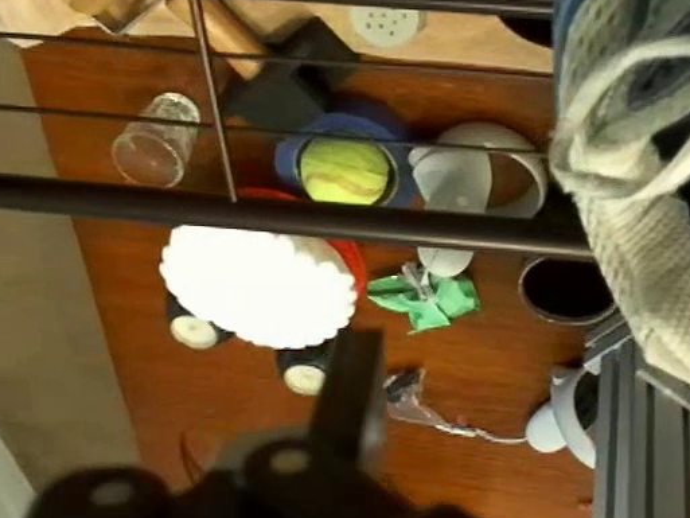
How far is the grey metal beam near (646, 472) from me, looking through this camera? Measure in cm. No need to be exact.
Somewhere near 69 cm.

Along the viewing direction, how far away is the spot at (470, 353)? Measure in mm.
I'd say 864 mm.

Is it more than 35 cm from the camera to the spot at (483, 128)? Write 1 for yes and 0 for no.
1

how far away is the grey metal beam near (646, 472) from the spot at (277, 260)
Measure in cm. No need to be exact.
That's roughly 31 cm.

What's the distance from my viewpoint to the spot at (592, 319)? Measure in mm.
710 mm or so.

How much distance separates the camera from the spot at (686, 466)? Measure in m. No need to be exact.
That's 0.71 m.

